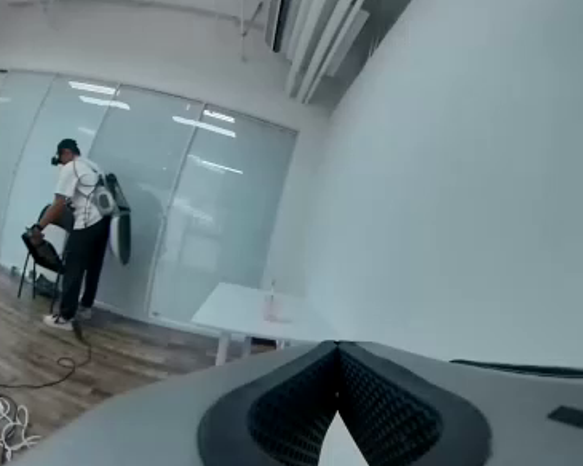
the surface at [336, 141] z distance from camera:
2.064 metres
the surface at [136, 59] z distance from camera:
2.342 metres
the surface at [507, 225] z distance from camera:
0.376 metres
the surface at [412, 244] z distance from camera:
0.691 metres
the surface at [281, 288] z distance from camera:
2.540 metres
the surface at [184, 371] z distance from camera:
1.663 metres
